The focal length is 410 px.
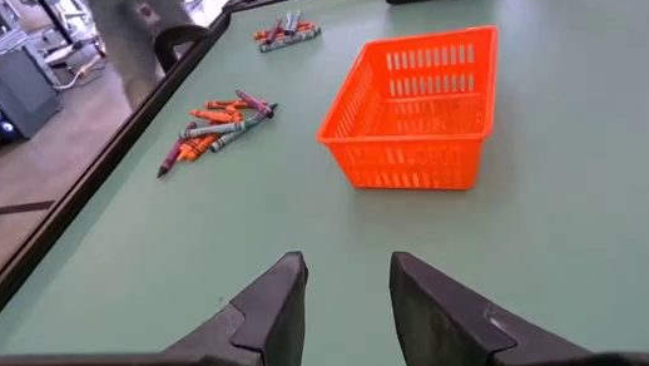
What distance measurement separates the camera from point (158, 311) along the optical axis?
0.935 feet

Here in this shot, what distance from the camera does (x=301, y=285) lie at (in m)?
0.088

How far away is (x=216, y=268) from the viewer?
301 mm

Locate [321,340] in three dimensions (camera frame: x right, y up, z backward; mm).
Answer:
(-2, -92, -234)

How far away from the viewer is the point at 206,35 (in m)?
0.713

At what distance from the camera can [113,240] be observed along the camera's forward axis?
0.365 m

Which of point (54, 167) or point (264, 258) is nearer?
point (264, 258)

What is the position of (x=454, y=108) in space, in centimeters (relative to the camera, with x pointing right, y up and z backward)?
(11.5, 6.6, -37.0)

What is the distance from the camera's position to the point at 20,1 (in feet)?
10.158

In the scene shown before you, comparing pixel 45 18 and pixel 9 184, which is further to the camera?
pixel 45 18

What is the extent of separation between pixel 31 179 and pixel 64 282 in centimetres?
239.6

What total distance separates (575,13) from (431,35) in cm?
19.4

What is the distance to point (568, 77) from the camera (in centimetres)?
35.9

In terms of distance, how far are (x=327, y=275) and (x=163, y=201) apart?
0.206 meters

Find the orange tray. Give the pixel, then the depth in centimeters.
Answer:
(417, 108), 38.5 centimeters

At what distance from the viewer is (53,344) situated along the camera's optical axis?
0.945 feet

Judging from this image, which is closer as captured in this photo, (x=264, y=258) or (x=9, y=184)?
(x=264, y=258)

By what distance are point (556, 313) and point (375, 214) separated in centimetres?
12.9
